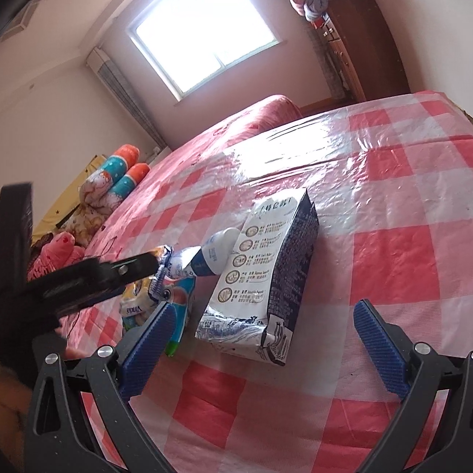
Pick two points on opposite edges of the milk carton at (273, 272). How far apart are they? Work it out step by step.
Real size ≈ 5.7 cm
Endpoints: (229, 261), (305, 281)
Size in pixels = √((305 - 229)² + (281 - 261)²) = 79 px
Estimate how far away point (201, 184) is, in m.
0.375
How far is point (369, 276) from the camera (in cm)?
13.1
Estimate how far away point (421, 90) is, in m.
0.753
